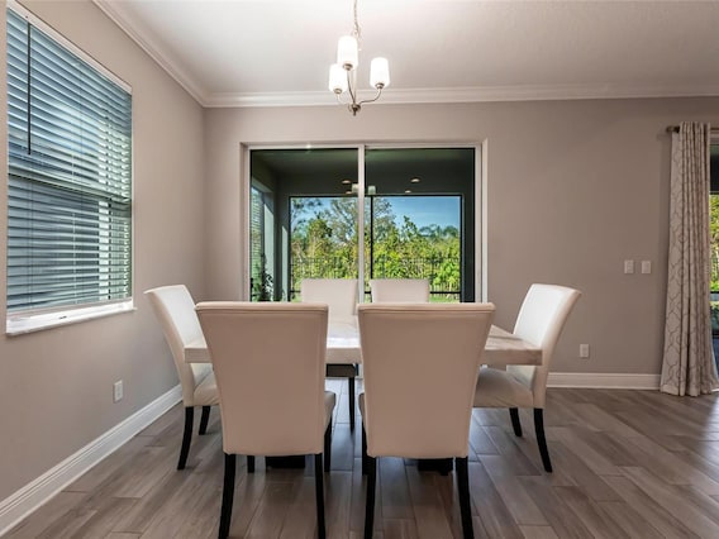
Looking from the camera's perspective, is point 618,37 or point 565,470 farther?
point 618,37

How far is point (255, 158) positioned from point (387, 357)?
3158 millimetres

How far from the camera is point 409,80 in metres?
3.53

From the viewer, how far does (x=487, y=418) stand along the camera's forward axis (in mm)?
2993

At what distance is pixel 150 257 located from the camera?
9.25ft

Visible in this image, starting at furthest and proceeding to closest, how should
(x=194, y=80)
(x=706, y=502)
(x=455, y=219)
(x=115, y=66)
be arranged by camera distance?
(x=455, y=219) > (x=194, y=80) > (x=115, y=66) > (x=706, y=502)

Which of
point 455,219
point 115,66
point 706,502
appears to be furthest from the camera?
point 455,219

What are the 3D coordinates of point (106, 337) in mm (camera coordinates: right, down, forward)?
(-1456, 391, 2328)

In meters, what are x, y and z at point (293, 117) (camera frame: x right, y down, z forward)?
(-0.63, -1.43, 3.87)

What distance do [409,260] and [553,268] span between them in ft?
4.25

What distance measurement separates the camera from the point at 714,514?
187 cm

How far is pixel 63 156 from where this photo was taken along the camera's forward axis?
2.01 m

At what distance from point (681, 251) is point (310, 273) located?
3.27 metres

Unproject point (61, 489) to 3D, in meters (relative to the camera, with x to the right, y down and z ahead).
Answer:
(-1.44, 1.06, 1.94)

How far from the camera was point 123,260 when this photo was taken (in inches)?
100

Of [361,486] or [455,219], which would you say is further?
[455,219]

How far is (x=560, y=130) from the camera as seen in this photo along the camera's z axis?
3787 millimetres

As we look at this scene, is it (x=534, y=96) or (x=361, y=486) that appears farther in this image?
(x=534, y=96)

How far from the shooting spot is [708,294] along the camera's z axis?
3.61 m

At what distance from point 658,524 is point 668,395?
223cm

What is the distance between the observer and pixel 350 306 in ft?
10.4

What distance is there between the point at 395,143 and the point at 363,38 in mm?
1233

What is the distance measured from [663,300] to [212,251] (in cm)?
411
